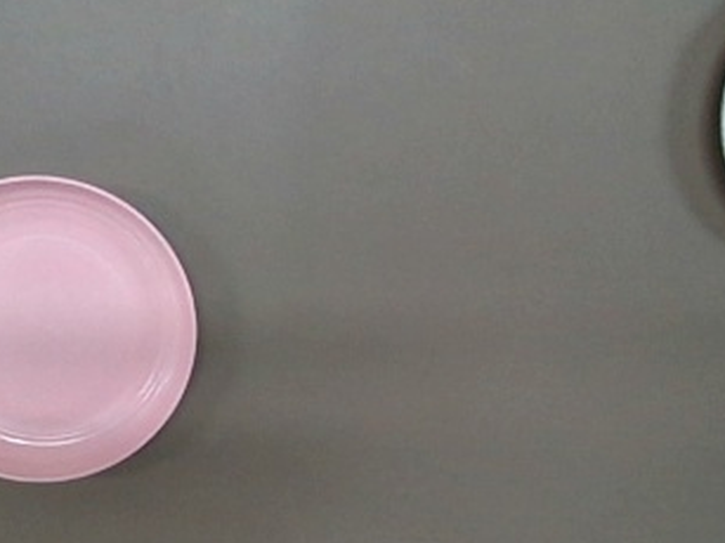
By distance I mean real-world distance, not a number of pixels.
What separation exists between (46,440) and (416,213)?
0.289 meters

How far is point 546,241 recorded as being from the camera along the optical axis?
0.643 metres

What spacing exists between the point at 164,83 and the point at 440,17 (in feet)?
0.602

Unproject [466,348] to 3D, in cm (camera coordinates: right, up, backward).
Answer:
(6.8, -5.2, -64.2)

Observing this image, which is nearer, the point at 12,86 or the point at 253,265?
the point at 12,86

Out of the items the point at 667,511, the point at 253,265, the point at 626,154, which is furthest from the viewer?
the point at 667,511

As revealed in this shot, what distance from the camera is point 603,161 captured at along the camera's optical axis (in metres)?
0.642

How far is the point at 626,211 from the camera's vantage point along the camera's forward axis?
25.65 inches

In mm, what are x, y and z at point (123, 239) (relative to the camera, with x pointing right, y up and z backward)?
(-153, 21, -573)

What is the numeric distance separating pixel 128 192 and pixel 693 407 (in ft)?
1.381

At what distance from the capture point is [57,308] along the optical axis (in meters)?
0.578

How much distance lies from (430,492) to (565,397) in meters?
0.114

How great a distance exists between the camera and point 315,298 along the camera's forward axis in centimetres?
61.5

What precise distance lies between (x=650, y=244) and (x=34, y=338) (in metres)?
0.421

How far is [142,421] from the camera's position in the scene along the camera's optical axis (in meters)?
0.586

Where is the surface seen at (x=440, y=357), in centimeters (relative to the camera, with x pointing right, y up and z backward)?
(5.1, -5.8, -64.0)

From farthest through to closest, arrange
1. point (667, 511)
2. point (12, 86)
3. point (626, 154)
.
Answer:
point (667, 511) > point (626, 154) > point (12, 86)

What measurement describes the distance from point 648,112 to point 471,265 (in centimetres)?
15.6

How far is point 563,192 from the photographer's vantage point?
0.640m

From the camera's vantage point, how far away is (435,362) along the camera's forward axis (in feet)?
2.099

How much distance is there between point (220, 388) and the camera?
0.611 meters

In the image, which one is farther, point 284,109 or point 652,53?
point 652,53

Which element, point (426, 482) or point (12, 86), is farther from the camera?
point (426, 482)
